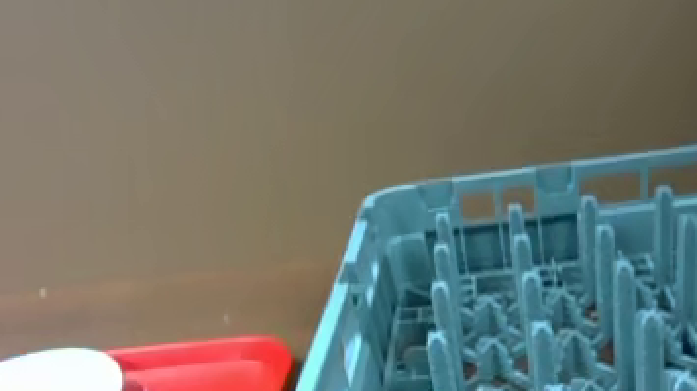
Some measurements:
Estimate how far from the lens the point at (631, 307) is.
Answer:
That's 34.4 cm.
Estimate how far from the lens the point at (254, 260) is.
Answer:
That's 68.5 cm.
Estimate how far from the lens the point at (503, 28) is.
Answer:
That's 56.1 cm.
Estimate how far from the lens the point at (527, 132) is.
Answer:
That's 58.9 cm.
